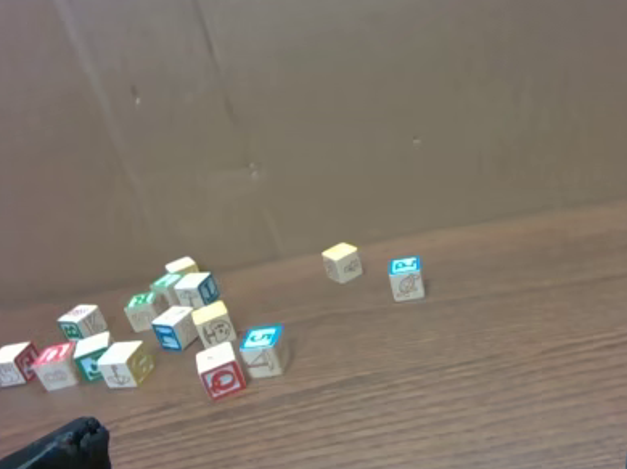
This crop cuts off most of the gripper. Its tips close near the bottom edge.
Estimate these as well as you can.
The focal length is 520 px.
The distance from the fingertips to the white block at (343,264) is 449 millimeters.
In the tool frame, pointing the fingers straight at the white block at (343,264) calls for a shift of 44 millimeters to the left and 161 millimeters down.
